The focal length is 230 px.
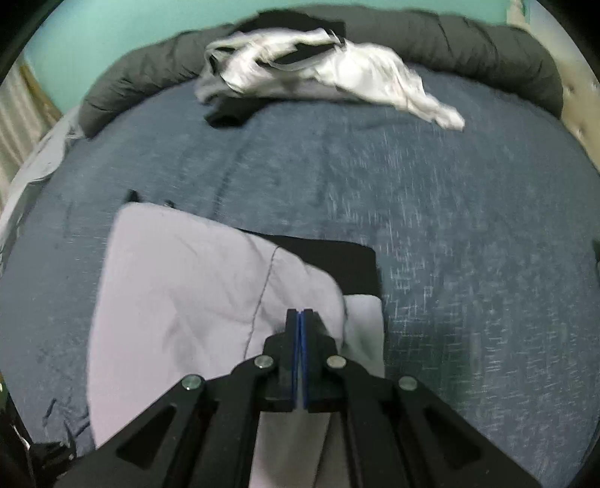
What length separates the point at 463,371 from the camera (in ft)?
0.393

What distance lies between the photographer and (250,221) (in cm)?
20.6

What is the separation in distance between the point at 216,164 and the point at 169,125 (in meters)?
0.240

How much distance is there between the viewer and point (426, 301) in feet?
0.490

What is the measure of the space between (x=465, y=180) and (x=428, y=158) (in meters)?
0.049

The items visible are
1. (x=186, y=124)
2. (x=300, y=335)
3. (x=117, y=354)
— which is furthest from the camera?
(x=186, y=124)

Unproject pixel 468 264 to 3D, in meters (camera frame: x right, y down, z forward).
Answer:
(0.141, 0.006, 0.154)

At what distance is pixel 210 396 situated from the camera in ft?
0.204

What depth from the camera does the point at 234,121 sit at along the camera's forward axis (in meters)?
0.301

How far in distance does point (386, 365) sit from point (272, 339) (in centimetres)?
9.0

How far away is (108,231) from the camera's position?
24.2 cm

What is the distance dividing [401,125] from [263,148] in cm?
18.3

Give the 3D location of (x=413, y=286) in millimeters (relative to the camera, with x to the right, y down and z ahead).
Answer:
(86, 21, 157)

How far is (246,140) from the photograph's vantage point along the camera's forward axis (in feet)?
0.884

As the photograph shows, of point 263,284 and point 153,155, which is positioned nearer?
point 263,284

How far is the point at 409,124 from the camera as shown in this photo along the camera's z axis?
0.246 m

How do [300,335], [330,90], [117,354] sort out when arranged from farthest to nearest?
[330,90]
[117,354]
[300,335]

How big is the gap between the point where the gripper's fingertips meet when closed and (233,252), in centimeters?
5.5

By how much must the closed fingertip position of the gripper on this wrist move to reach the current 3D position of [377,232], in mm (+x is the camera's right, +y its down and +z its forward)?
(64, -57, 52)

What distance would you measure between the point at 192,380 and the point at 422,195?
0.224 meters

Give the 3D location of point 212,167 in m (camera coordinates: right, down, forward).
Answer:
(-0.105, -0.110, 0.252)

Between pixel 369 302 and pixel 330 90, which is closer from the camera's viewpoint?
pixel 369 302

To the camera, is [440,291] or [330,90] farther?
[330,90]

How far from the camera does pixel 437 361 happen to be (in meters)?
0.128

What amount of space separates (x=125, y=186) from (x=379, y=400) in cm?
41.3

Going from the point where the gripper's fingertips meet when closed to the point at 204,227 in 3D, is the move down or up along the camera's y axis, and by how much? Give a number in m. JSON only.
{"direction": "up", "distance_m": 0.056}

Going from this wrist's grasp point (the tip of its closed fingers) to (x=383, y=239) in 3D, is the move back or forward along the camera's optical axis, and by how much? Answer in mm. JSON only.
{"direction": "forward", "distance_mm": 49}
